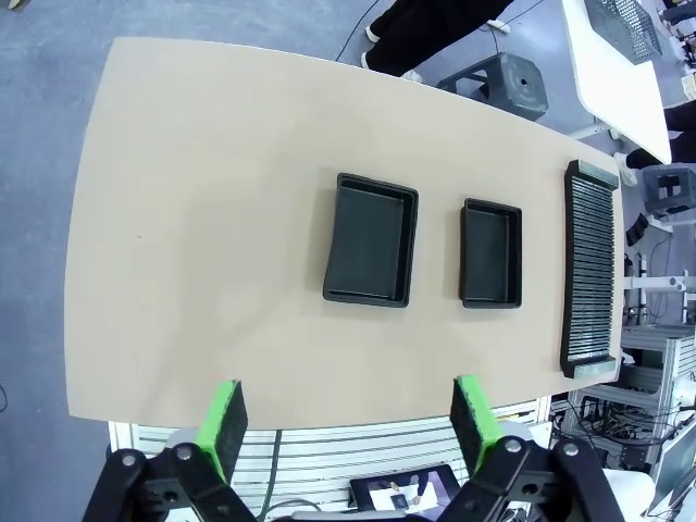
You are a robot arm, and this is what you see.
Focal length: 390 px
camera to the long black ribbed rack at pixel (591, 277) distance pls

77.6 centimetres

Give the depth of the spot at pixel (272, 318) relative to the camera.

56.1 centimetres

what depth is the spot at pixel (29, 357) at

107.9 centimetres

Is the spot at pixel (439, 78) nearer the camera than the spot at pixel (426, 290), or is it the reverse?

the spot at pixel (426, 290)

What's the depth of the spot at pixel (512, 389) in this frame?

71.2 centimetres

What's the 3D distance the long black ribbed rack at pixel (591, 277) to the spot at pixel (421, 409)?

49.9 centimetres

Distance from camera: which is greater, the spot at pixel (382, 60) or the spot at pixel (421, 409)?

the spot at pixel (382, 60)

